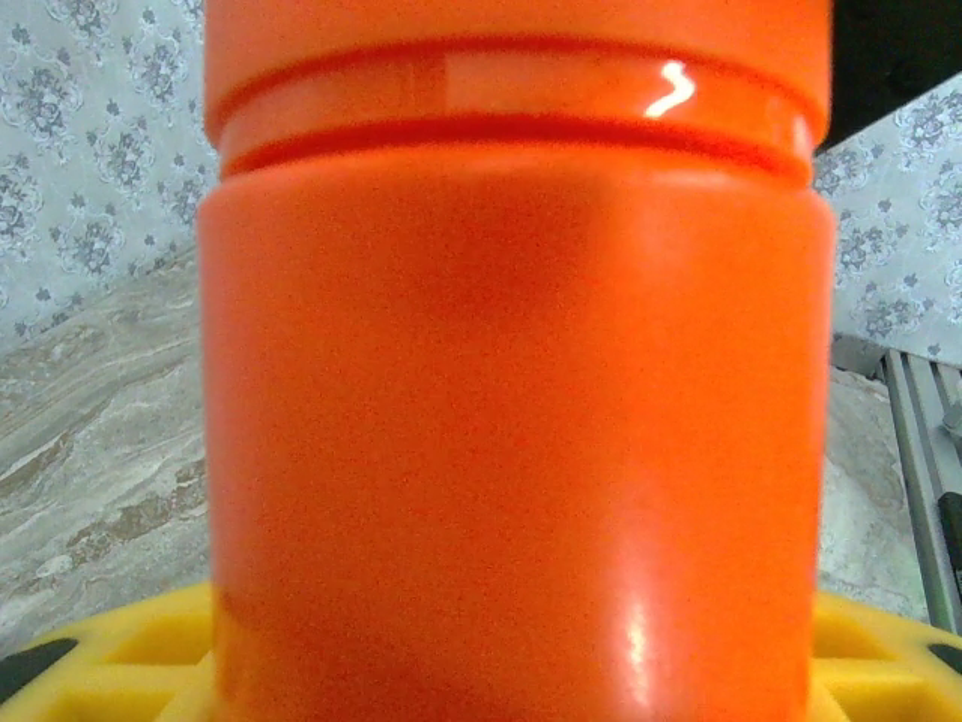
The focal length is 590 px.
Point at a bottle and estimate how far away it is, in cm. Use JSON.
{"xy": [511, 406], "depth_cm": 4.5}
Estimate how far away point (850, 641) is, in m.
0.068
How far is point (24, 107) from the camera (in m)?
0.449
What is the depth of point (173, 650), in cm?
7.1
